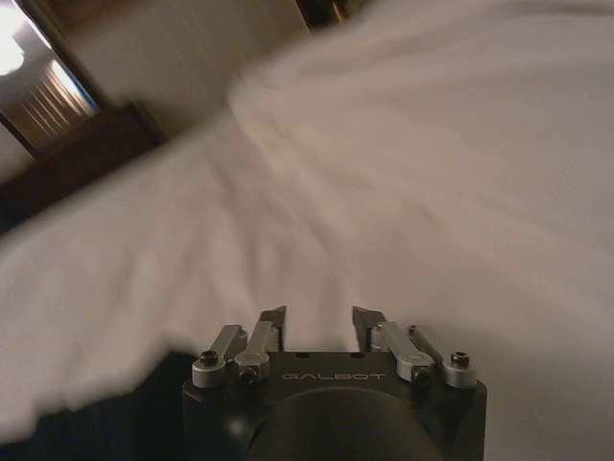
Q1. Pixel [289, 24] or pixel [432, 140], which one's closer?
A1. pixel [432, 140]

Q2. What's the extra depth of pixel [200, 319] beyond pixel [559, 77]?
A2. ~0.16 m

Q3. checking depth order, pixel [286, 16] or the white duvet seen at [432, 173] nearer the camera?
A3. the white duvet seen at [432, 173]

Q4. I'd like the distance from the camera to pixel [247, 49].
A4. ~3.08 m

